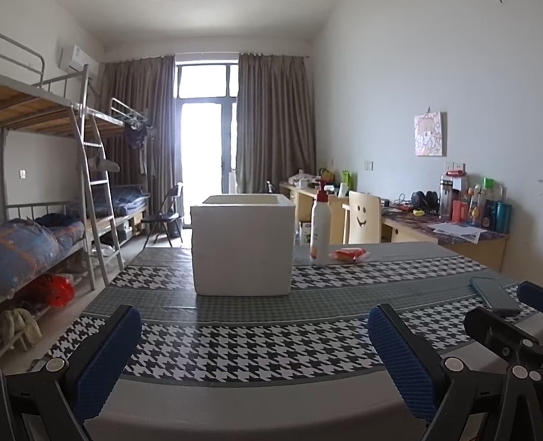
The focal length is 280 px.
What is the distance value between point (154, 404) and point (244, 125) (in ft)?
12.71

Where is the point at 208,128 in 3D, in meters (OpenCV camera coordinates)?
(-0.916, -1.370, 3.825)

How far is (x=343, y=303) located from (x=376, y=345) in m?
0.35

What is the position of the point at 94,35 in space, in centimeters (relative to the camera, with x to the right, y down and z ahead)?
(-249.0, -271.6, 267.8)

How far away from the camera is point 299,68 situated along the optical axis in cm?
373.6

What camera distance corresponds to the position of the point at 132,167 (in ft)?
11.60

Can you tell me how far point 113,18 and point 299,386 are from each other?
411.5 centimetres

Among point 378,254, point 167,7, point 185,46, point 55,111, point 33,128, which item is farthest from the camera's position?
point 185,46

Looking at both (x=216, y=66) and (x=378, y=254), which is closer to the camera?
(x=378, y=254)

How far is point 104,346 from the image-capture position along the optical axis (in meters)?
0.07

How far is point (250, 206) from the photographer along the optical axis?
422 millimetres

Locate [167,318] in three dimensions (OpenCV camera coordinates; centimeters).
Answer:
(-15.2, 14.5, 36.7)

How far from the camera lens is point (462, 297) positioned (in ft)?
1.37

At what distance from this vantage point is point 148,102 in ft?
11.24

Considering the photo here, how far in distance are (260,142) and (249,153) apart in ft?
0.76

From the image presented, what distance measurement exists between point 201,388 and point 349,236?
1.49 m

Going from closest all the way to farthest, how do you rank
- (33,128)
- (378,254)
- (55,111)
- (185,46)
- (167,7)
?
(378,254) → (55,111) → (33,128) → (167,7) → (185,46)

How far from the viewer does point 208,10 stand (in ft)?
8.86

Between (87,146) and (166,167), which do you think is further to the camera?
(166,167)

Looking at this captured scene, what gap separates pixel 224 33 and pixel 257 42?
512mm

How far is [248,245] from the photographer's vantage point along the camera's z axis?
435 millimetres

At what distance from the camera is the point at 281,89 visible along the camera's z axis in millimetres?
3746

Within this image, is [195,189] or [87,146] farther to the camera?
[195,189]
